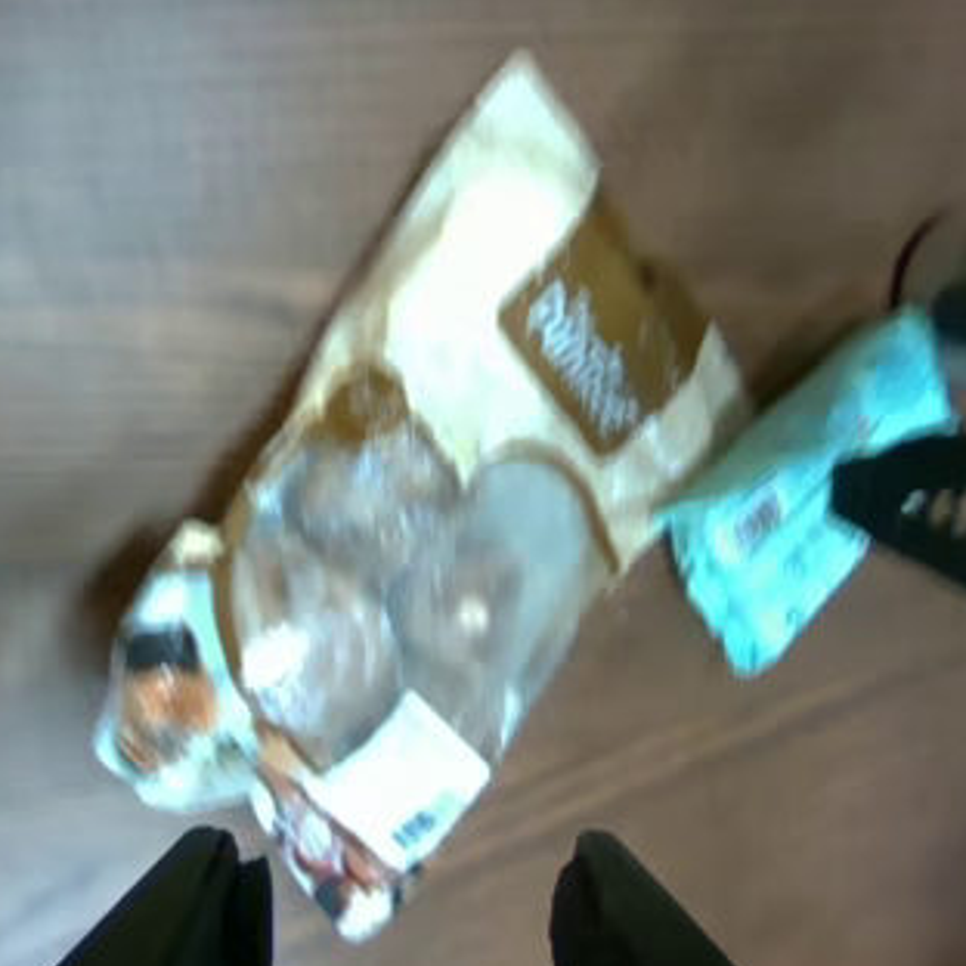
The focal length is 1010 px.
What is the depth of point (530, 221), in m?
0.286
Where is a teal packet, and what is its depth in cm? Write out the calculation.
Pixel: (763, 543)
Edges: (698, 606), (936, 368)
Size in the image = √((936 - 698)² + (606 - 368)²) = 337 px
True size ≈ 11.8 cm
Depth = focal length · true size / size in the image = 1010 · 11.8 / 337 = 35.4 cm
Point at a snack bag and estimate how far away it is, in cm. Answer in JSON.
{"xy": [351, 623], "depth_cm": 26.3}
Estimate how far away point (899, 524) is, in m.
0.207
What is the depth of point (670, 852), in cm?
38.6
